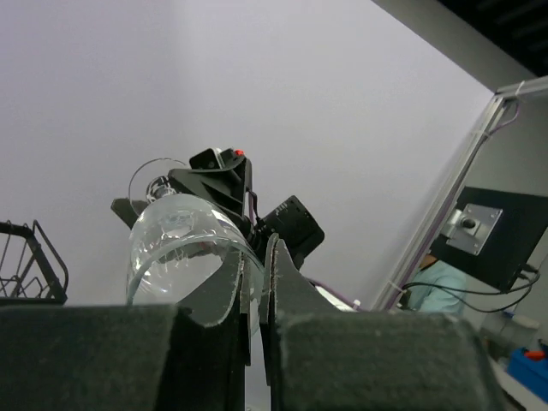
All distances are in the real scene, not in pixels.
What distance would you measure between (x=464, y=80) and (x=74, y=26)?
831 mm

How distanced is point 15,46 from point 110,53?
164 mm

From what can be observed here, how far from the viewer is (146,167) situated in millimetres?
681

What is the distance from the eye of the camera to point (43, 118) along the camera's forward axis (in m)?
0.642

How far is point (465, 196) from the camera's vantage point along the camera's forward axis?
84.1cm

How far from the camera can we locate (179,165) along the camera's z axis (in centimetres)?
69.0

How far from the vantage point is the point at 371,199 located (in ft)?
2.526

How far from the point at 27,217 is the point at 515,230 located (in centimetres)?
101.5

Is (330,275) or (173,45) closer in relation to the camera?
(173,45)

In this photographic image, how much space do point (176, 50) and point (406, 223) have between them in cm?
62.9

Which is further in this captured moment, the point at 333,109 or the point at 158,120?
the point at 333,109

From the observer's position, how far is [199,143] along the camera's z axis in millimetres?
693

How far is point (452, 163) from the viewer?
2.587 ft

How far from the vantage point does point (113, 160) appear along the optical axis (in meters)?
0.672

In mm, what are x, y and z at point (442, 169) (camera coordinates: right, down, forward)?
(386, -92, 787)

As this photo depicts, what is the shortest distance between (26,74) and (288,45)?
1.670ft

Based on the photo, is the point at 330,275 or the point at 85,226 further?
the point at 330,275

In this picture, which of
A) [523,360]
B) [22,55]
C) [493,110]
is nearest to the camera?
[22,55]

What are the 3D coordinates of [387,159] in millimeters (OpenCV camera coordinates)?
(247, -111, 762)

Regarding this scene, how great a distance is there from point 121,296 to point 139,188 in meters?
0.237

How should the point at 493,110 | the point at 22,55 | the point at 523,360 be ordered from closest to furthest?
the point at 22,55
the point at 493,110
the point at 523,360

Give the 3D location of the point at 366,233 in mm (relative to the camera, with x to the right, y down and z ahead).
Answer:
(205, 59, 780)

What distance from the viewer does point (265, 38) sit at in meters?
0.683
